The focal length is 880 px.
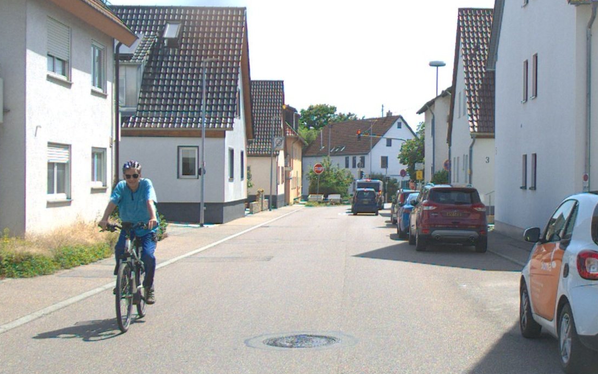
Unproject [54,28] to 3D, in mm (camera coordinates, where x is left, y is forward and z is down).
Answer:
(5600, 20767, -3476)

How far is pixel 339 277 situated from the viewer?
15300mm

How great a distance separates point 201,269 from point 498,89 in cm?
1725

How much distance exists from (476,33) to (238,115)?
12.0 meters

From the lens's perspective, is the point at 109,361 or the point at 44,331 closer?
the point at 109,361

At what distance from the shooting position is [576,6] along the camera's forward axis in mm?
20441

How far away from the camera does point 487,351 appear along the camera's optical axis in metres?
8.24

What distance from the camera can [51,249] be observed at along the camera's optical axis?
1670 cm

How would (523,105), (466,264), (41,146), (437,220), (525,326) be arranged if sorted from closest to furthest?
1. (525,326)
2. (466,264)
3. (41,146)
4. (437,220)
5. (523,105)

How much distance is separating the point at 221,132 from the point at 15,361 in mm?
30194

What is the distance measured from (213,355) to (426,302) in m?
4.39

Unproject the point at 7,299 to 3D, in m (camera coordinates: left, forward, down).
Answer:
(3.98, 12.43, 1.46)

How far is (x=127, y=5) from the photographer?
4234 centimetres

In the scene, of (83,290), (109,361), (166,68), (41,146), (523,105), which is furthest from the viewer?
(166,68)

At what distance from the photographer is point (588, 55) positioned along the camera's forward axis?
803 inches

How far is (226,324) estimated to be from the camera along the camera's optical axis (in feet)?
33.2

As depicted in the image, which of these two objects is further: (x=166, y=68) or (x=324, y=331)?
(x=166, y=68)

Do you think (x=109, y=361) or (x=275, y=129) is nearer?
(x=109, y=361)

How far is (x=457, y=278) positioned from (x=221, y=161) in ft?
78.8

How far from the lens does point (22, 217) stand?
18.9 metres

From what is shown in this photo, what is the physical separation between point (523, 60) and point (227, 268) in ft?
44.7

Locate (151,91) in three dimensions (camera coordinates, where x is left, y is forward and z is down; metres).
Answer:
(6.51, 39.64, -4.03)

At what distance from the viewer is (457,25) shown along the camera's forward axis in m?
41.4
